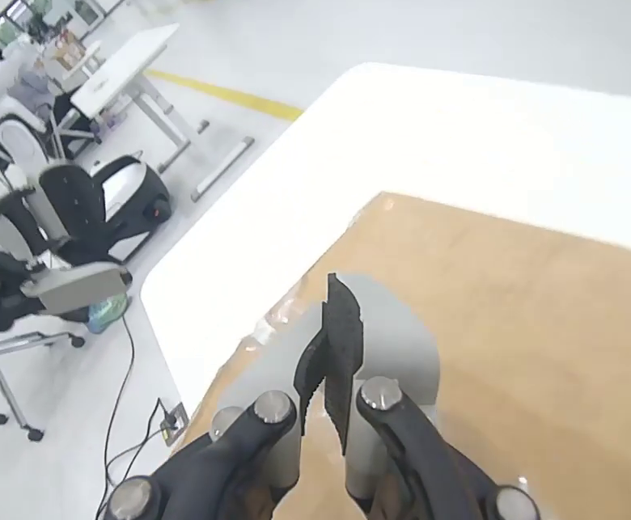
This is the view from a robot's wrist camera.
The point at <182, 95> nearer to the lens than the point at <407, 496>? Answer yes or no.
No
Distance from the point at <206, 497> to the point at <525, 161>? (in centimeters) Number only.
44.8
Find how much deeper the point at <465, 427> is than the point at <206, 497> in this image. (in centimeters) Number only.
7.9
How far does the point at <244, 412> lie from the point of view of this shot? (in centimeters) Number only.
8.1
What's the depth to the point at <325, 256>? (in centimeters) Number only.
24.0
